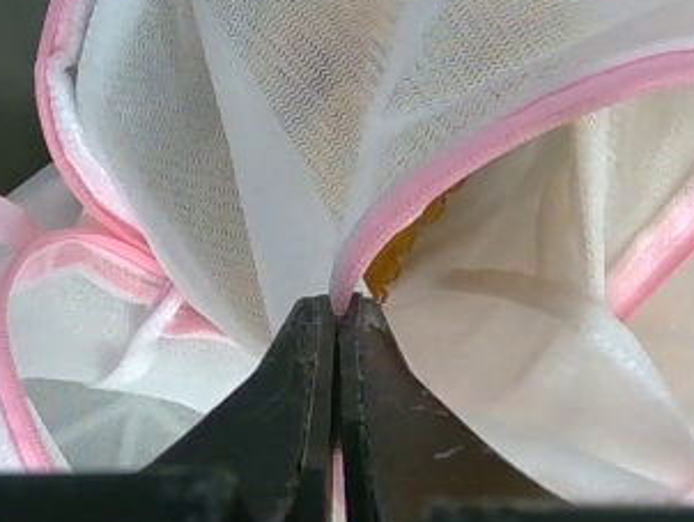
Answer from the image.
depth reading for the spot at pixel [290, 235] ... 5.8 inches
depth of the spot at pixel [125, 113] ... 6.8 inches
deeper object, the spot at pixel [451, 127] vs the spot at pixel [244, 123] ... The spot at pixel [244, 123]
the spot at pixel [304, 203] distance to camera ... 5.7 inches
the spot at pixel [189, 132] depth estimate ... 6.6 inches
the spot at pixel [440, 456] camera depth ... 3.3 inches
